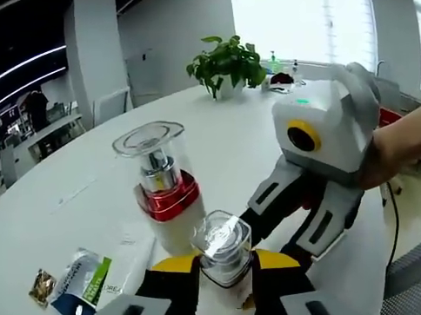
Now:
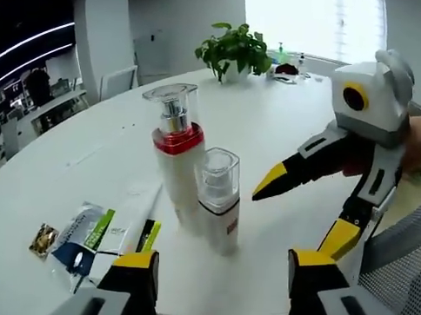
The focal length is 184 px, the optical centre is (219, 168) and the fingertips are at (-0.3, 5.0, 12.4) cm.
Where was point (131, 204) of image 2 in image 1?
[127, 253]
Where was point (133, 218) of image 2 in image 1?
[130, 270]
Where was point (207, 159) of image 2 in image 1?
[207, 228]
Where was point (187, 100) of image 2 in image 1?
[172, 146]
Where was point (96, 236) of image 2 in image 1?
[93, 288]
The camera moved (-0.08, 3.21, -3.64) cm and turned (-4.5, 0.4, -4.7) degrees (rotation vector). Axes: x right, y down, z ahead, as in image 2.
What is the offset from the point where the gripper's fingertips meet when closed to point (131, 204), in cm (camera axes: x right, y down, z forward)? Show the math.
Same point in image 1: (127, 253)
Lens distortion: too large to triangulate
Estimated depth: about 23.4 cm
Right of the camera: about -12.3 cm
Down from the camera: about 5.0 cm
From the fingertips = (right, down, depth) - fingertips = (-12.3, 5.0, 23.4) - (-0.3, 5.0, 12.4) = (-12.0, 0.0, 11.0) cm
Between the fingers? no
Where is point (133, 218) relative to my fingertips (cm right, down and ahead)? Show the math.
Same point in image 1: (130, 270)
Lens distortion: too large to triangulate
Estimated depth: about 20.8 cm
Right of the camera: about -10.8 cm
Down from the camera: about 6.3 cm
From the fingertips = (right, down, depth) - fingertips = (-10.8, 6.3, 20.8) - (-0.3, 5.0, 12.4) = (-10.5, 1.3, 8.4) cm
Between the fingers? no
